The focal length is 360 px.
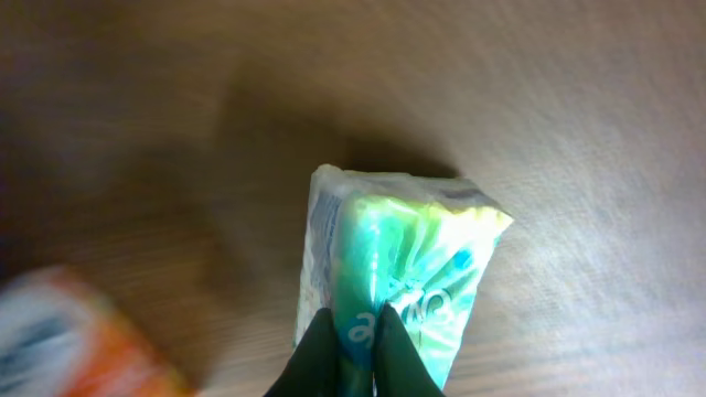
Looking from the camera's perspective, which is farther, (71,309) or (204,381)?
(204,381)

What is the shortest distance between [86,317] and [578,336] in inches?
7.25

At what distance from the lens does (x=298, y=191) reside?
112mm

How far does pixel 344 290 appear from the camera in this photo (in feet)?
0.256

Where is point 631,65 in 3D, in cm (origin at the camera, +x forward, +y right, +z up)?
(10.7, 8.5, 4.0)

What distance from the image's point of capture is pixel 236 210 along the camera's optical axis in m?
0.113

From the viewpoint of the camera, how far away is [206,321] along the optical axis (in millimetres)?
128

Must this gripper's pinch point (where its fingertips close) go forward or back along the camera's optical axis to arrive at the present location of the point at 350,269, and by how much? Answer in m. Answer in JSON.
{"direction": "back", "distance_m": 0.017}

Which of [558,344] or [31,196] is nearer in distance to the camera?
[31,196]

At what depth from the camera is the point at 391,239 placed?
0.082m

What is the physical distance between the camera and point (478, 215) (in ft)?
0.295

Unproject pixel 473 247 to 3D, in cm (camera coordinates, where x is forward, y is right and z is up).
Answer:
(9.3, 3.2, -1.3)

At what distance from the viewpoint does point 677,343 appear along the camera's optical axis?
0.500 ft

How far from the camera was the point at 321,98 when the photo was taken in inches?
4.04

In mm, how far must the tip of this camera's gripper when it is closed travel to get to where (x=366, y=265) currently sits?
27

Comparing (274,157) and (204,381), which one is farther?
(204,381)

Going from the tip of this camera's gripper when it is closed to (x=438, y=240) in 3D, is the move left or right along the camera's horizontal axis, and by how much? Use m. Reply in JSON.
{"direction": "right", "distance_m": 0.022}

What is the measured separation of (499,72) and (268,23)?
6.7 centimetres

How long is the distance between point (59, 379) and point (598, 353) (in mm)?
197

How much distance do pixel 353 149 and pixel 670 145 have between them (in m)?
0.105

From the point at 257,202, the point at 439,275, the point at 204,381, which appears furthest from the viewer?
the point at 204,381

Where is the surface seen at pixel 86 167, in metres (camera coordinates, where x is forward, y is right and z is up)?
(0.104, -0.077, 0.009)

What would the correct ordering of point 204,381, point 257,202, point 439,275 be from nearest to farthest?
point 439,275 → point 257,202 → point 204,381

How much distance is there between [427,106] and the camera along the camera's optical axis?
0.348 feet

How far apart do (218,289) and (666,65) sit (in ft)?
0.522

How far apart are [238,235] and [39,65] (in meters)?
0.069

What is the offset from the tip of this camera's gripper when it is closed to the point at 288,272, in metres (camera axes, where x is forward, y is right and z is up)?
(0.028, -0.021, 0.009)
